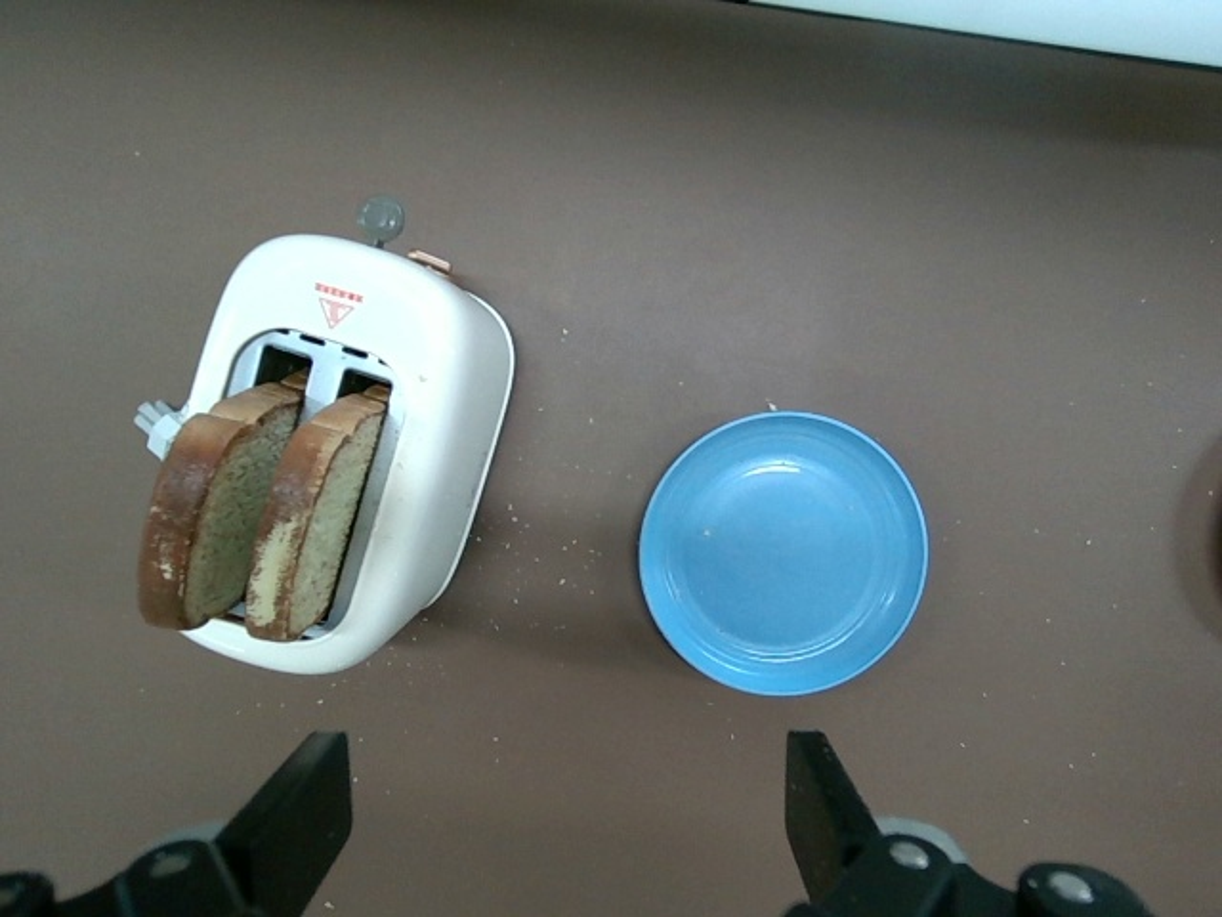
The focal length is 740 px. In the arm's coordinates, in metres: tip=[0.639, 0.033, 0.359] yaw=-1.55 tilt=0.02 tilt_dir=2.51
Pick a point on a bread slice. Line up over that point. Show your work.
Bread slice: at (325, 467)
Spot straight below the gripper: (609, 501)
Offset right in the picture ≈ -0.108 m
Offset up in the picture ≈ 0.050 m
Picture right, in the arm's axes = (cos(yaw), sin(yaw)) = (cos(-1.55), sin(-1.55)) = (0.021, -1.000)
Picture up, in the arm's axes = (-sin(yaw), cos(yaw)) = (1.000, 0.021)
Move = offset right * picture right + offset up * picture up = -0.108 * (0.021, -1.000) + 0.050 * (1.000, 0.021) = (0.048, 0.109) m
Goal = tip + move = (0.639, 0.033) + (0.048, 0.109) = (0.687, 0.142) m
Length of the move = sqrt(0.048^2 + 0.109^2) = 0.119 m
Lined up before moving (within 0.02 m)? 0.119 >= 0.02, so no
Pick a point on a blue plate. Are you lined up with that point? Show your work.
Blue plate: at (783, 533)
Spot straight below the gripper: (609, 501)
Offset right in the picture ≈ 0.123 m
Offset up in the picture ≈ -0.024 m
Picture right, in the arm's axes = (cos(yaw), sin(yaw)) = (cos(-1.55), sin(-1.55)) = (0.021, -1.000)
Picture up, in the arm's axes = (-sin(yaw), cos(yaw)) = (1.000, 0.021)
Move = offset right * picture right + offset up * picture up = 0.123 * (0.021, -1.000) + (-0.024) * (1.000, 0.021) = (-0.021, -0.124) m
Goal = tip + move = (0.639, 0.033) + (-0.021, -0.124) = (0.618, -0.091) m
Length of the move = sqrt((-0.021)^2 + (-0.124)^2) = 0.126 m
Lined up (within 0.02 m)? 0.126 >= 0.02, so no
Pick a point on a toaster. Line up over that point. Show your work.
Toaster: at (346, 310)
Spot straight below the gripper: (609, 501)
Offset right in the picture ≈ -0.122 m
Offset up in the picture ≈ 0.120 m
Picture right, in the arm's axes = (cos(yaw), sin(yaw)) = (cos(-1.55), sin(-1.55)) = (0.021, -1.000)
Picture up, in the arm's axes = (-sin(yaw), cos(yaw)) = (1.000, 0.021)
Move = offset right * picture right + offset up * picture up = -0.122 * (0.021, -1.000) + 0.120 * (1.000, 0.021) = (0.117, 0.125) m
Goal = tip + move = (0.639, 0.033) + (0.117, 0.125) = (0.756, 0.158) m
Length of the move = sqrt(0.117^2 + 0.125^2) = 0.171 m
Lined up before moving (within 0.02 m)? 0.171 >= 0.02, so no
